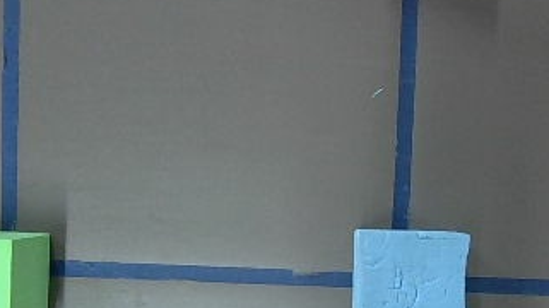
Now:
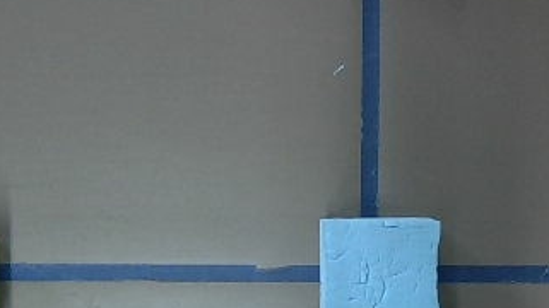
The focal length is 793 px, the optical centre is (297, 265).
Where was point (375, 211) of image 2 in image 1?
[406, 223]
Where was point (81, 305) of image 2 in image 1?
[129, 301]
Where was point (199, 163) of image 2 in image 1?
[244, 173]
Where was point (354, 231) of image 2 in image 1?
[390, 241]
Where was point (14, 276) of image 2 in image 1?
[68, 272]
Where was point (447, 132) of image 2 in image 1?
[475, 153]
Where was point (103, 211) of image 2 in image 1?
[153, 214]
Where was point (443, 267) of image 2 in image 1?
[469, 278]
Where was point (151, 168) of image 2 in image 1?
[199, 176]
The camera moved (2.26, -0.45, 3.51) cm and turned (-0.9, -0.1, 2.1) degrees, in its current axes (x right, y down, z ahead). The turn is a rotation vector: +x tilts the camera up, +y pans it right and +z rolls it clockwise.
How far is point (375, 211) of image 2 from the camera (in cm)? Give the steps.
In image 1: (406, 223)
Lens distortion: small
Corrected for the turn = (406, 223) rotated by (0.9, 0.1, -2.1) degrees = (406, 206)
Parallax in x = 406 - 375 = 31 px
Pixels from centre = 406 - 297 = 109 px
Depth = (focal length * move right - pixels from centre * move ahead) / parallax = (793 * 2.26 - 109 * 3.51) / 31 = (1792.18 - 382.59) / 31 = 1409.59 / 31 = 45.5 cm
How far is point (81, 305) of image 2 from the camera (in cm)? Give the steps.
In image 1: (129, 301)
Lens distortion: small
Corrected for the turn = (129, 301) rotated by (0.9, 0.1, -2.1) degrees = (132, 295)
Parallax in x = 132 - 81 = 51 px
Pixels from centre = 132 - 297 = -165 px
Depth = (focal length * move right - pixels from centre * move ahead) / parallax = (793 * 2.26 - (-165) * 3.51) / 51 = (1792.18 - (-579.15)) / 51 = 2371.33 / 51 = 46.5 cm
